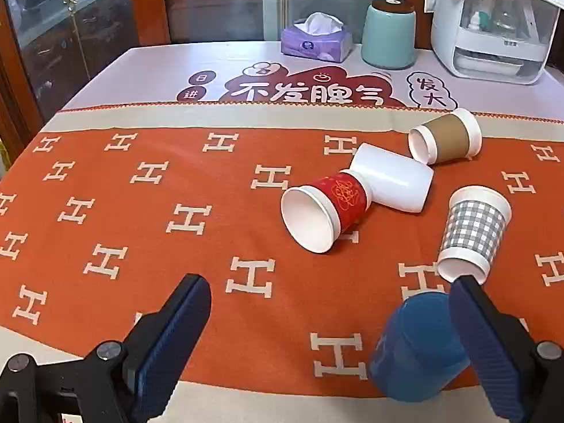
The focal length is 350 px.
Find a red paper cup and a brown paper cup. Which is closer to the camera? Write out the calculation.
Red paper cup: pixel (322, 210), depth ≈ 33.7 cm
Brown paper cup: pixel (447, 137), depth ≈ 46.4 cm
Comparison: 33.7 < 46.4
Closer: red paper cup
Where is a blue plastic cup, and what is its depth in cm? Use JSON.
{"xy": [418, 353], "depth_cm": 20.2}
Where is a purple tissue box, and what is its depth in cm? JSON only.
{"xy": [335, 46], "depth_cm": 71.8}
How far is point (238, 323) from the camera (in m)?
0.310
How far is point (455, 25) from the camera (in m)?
0.649
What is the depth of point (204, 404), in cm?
24.6
